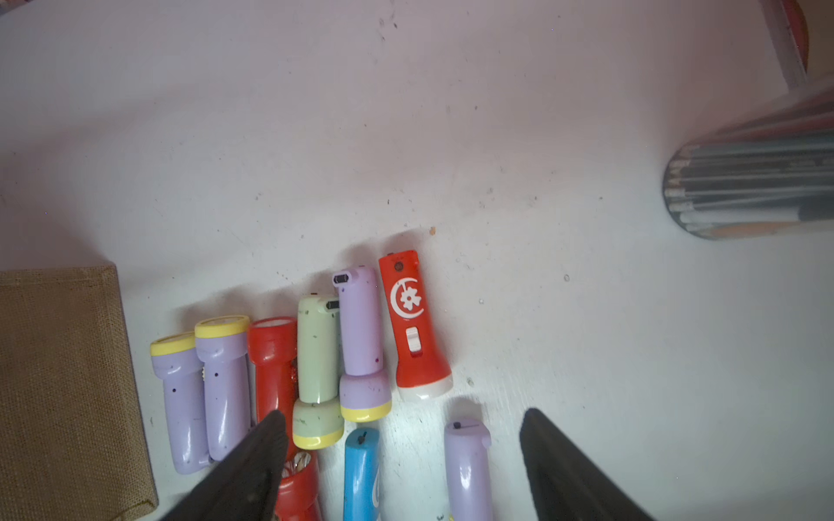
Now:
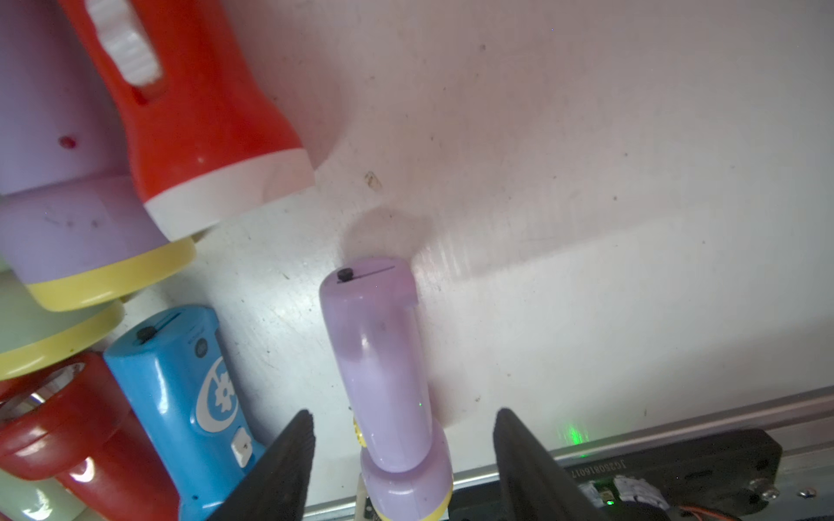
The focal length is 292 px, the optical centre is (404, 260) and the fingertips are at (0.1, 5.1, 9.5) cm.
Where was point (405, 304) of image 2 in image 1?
[487, 445]
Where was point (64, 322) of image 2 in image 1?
[335, 428]
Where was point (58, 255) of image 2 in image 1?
[364, 401]
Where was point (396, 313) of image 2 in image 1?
[481, 448]
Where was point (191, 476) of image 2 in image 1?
out of view
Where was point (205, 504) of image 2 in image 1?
out of view
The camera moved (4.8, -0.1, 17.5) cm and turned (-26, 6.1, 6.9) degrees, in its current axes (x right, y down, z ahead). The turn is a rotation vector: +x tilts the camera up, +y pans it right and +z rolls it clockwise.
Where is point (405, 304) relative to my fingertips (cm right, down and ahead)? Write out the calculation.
Match in image 1: (487, 445)
Lens distortion: small
Corrected for the turn = (487, 445) rotated by (26, -6.1, -6.9) degrees = (455, 283)
Disparity in x = 455 - 405 = 50 px
Pixels from centre = 455 - 404 = 51 px
Depth = (focal length × move right - pixels from centre × move ahead) / disparity = (292 × 4.8 - 51 × 17.5) / 50 = (1401.6 - 892.5) / 50 = 509.1 / 50 = 10.2 cm
Right of the camera = (x - centre x) × depth / focal length = (405 - 404) × 10.2 / 292 = 0.0 cm
Down from the camera = (y - centre y) × depth / focal length = (304 - 260) × 10.2 / 292 = 1.5 cm
Offset = (right, down, depth) - fingertips = (0.0, 1.5, 10.2) - (0.1, 5.1, 9.5) = (-0.1, -3.6, 0.7) cm
Would closing now pinch that exact spot? no
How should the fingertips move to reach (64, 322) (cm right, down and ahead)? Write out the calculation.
Match in image 1: (335, 428)
Lens distortion: small
Corrected for the turn = (335, 428) rotated by (26, -6.1, -6.9) degrees = (324, 290)
Disparity in x = 324 - 64 = 260 px
Pixels from centre = 324 - 404 = -80 px
Depth = (focal length × move right - pixels from centre × move ahead) / disparity = (292 × 4.8 - (-80) × 17.5) / 260 = (1401.6 - (-1400)) / 260 = 2801.6 / 260 = 10.8 cm
Right of the camera = (x - centre x) × depth / focal length = (64 - 404) × 10.8 / 292 = -12.6 cm
Down from the camera = (y - centre y) × depth / focal length = (322 - 260) × 10.8 / 292 = 2.3 cm
Offset = (right, down, depth) - fingertips = (-12.6, 2.3, 10.8) - (0.1, 5.1, 9.5) = (-12.7, -2.8, 1.3) cm
Would closing now pinch that exact spot? no
